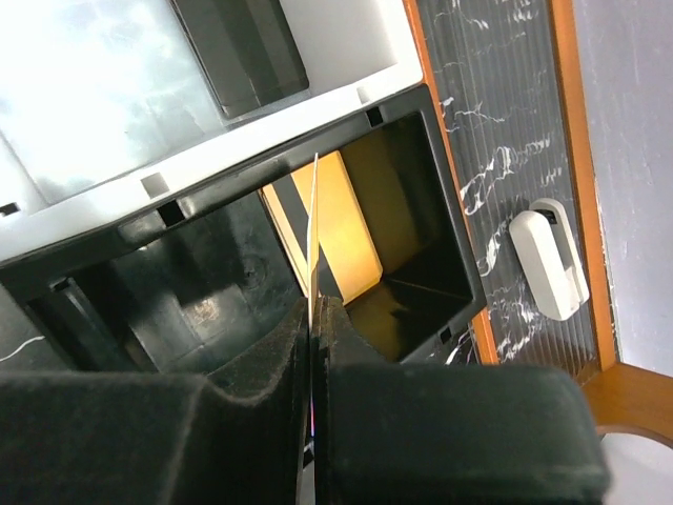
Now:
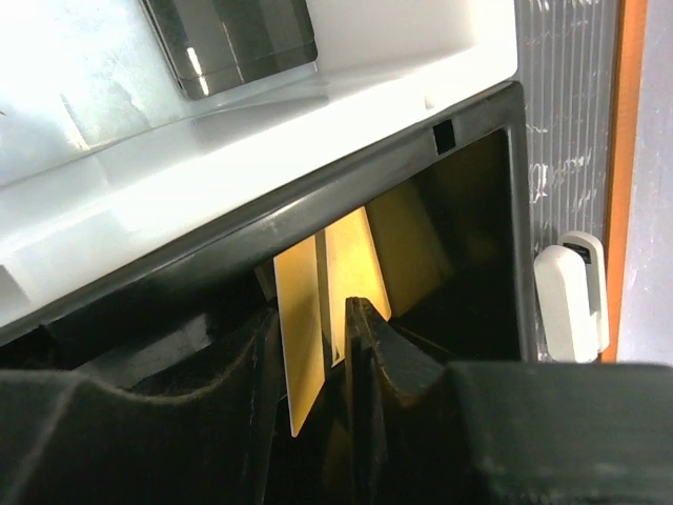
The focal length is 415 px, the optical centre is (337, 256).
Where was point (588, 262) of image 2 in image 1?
[554, 222]
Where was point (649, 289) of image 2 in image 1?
[639, 256]
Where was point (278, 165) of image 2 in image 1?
[278, 133]
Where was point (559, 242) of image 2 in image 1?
[530, 209]
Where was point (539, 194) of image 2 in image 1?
[506, 171]
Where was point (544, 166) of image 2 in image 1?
[506, 149]
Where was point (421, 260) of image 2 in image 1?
[393, 213]
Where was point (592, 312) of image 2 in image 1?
[566, 267]
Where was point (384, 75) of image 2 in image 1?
[337, 85]
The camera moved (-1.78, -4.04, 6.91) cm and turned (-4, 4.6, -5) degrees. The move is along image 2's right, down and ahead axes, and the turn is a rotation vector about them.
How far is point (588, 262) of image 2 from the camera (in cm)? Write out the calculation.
Match in image 1: (554, 222)
Lens distortion: small
Without the rotation = (554, 222) rotated by (4, -4.6, 5) degrees = (518, 212)
Parallax in x = 518 - 588 = -70 px
Pixels from centre = 518 - 337 = 181 px
Depth = (focal length * move right - pixels from centre * move ahead) / parallax = (415 * (-1.78) - 181 * 6.91) / (-70) = (-738.7 - 1250.71) / (-70) = -1989.41 / (-70) = 28.4 cm
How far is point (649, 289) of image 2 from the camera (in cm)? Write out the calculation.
Match in image 1: (639, 256)
Lens distortion: small
Without the rotation = (639, 256) rotated by (4, -4.6, 5) degrees = (591, 251)
Parallax in x = 591 - 649 = -58 px
Pixels from centre = 591 - 337 = 254 px
Depth = (focal length * move right - pixels from centre * move ahead) / parallax = (415 * (-1.78) - 254 * 6.91) / (-58) = (-738.7 - 1755.14) / (-58) = -2493.84 / (-58) = 43.0 cm
